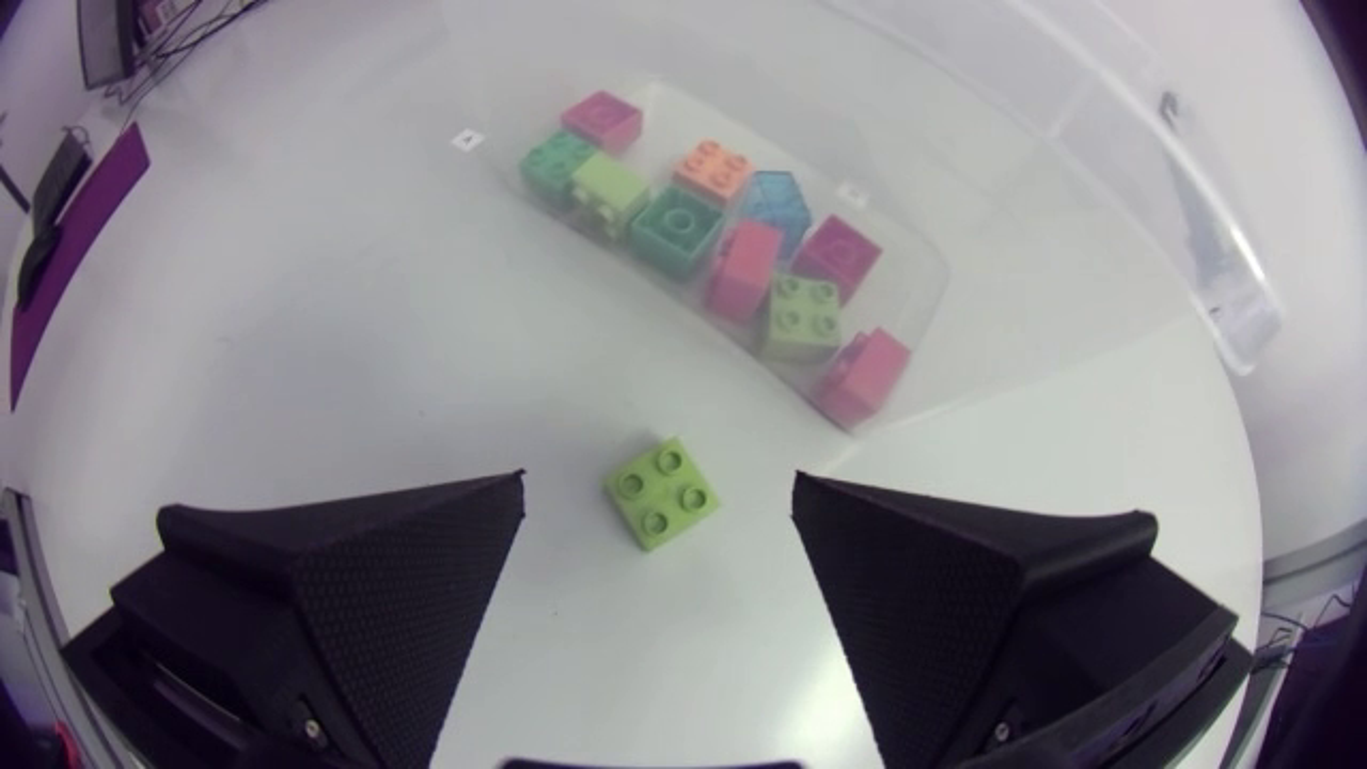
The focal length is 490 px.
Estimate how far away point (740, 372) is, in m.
0.210
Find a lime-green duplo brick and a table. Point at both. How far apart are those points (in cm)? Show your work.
Lime-green duplo brick: at (665, 490), depth ≈ 16.9 cm
Table: at (321, 321), depth ≈ 20.2 cm
Offset in the image plane ≈ 18.6 cm
Depth offset = 20.2 − 16.9 = 3.3 cm
Straight-line distance = √(offset in the image plane² + depth offset²) = √(18.6² + 3.3²) = 18.9 cm
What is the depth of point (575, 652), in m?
0.159
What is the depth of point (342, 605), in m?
0.044
